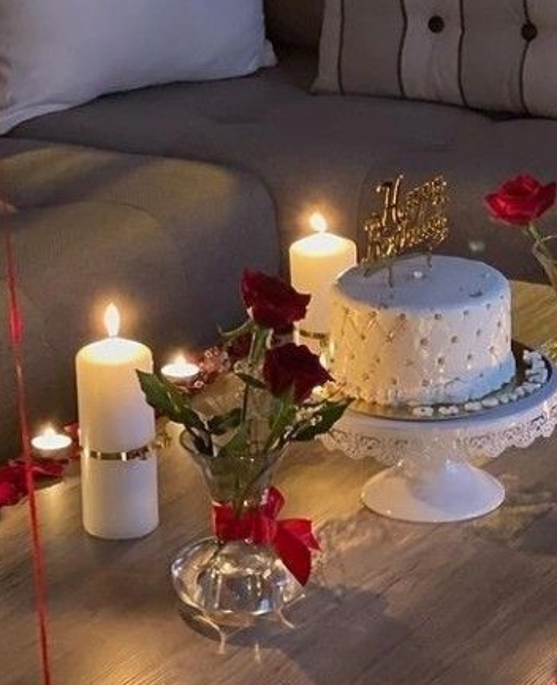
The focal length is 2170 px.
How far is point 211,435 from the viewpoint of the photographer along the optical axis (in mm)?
1774

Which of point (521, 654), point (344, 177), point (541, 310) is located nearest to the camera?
point (521, 654)

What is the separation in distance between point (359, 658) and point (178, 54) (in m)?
1.64

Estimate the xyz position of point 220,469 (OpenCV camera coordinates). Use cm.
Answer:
(-5, 10, 175)

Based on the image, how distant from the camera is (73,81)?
310 cm

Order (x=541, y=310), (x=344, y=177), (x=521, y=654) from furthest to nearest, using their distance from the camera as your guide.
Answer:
(x=344, y=177) > (x=541, y=310) > (x=521, y=654)

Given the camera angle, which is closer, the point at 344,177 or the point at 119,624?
the point at 119,624

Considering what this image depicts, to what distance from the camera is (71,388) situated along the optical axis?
2.44m

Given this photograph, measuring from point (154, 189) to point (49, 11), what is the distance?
43 centimetres

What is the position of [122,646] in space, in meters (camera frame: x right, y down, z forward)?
(-0.12, 0.24, 1.73)

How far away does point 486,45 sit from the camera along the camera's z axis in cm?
305

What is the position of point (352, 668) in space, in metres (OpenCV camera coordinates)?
(0.06, 0.25, 1.69)

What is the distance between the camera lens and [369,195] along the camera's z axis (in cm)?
284

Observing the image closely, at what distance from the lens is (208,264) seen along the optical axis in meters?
2.70

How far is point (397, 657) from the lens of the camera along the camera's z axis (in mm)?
1704

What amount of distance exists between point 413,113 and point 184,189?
464 mm

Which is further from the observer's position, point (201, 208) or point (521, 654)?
point (201, 208)

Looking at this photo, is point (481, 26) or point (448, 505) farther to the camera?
point (481, 26)

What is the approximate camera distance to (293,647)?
5.65 ft

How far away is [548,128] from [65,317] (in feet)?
2.75

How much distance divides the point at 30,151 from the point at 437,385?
3.93 feet

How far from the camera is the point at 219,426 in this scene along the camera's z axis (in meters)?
1.78

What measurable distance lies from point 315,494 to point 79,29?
1.26 metres
